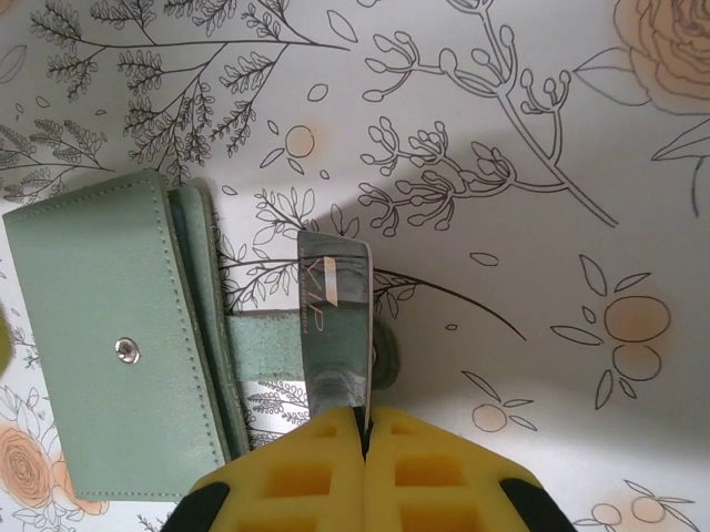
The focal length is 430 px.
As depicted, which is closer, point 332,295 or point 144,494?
point 332,295

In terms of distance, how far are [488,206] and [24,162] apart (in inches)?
6.76

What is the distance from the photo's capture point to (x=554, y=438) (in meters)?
0.107

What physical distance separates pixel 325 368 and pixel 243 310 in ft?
0.151

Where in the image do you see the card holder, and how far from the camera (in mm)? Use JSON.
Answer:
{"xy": [112, 345], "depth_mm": 138}

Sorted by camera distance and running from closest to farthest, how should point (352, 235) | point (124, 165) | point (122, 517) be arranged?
point (352, 235), point (124, 165), point (122, 517)

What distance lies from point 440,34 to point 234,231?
0.258ft

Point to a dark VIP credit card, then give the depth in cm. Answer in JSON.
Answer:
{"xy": [334, 321], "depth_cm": 9.8}

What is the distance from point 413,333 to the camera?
0.381ft

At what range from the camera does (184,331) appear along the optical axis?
0.424ft

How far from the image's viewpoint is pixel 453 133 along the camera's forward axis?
10.4 cm

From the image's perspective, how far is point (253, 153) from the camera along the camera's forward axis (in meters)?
0.126

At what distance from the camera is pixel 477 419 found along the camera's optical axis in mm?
113

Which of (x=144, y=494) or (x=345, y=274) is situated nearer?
(x=345, y=274)

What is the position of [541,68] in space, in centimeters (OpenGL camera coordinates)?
(4.1, 4.4, -9.5)

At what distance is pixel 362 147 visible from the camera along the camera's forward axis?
11.3cm

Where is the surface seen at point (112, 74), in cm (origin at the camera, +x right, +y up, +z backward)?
(-8.1, 6.3, -14.1)

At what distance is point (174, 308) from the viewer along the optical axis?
0.129 metres

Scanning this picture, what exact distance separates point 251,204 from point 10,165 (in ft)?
0.370
